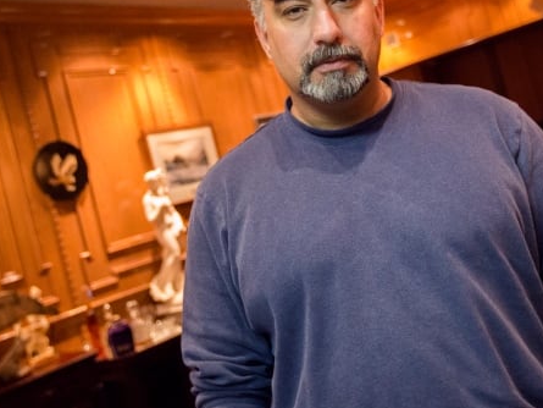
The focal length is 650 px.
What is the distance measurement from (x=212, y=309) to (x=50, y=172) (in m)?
2.90

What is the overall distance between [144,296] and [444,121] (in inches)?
132

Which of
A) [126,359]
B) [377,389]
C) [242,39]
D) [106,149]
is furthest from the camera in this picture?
[242,39]

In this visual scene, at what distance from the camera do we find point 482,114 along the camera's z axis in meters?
1.10

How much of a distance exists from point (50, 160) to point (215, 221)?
2892 mm

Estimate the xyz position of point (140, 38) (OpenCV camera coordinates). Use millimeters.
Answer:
(-918, -1162, 4509)

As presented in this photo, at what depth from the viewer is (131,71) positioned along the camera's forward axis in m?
4.39

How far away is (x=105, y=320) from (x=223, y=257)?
292 cm

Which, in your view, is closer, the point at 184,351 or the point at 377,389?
the point at 377,389

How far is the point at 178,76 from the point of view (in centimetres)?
473

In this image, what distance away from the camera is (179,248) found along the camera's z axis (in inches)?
164

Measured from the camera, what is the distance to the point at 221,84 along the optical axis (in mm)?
5054

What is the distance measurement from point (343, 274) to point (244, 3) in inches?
168

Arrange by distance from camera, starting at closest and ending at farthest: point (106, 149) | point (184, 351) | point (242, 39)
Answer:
point (184, 351) → point (106, 149) → point (242, 39)

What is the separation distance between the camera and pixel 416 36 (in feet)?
19.0

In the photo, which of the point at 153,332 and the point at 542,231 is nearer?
the point at 542,231

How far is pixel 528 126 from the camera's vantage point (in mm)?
1112

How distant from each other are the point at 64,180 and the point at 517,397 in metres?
3.27

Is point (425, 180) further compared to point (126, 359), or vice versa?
point (126, 359)

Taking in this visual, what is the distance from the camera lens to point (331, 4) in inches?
43.4

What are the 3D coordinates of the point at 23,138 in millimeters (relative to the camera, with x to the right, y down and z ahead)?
(-1426, -376, 3708)

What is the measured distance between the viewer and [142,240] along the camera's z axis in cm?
419

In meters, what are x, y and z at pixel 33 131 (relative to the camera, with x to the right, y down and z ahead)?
(-1.39, -0.42, 3.76)
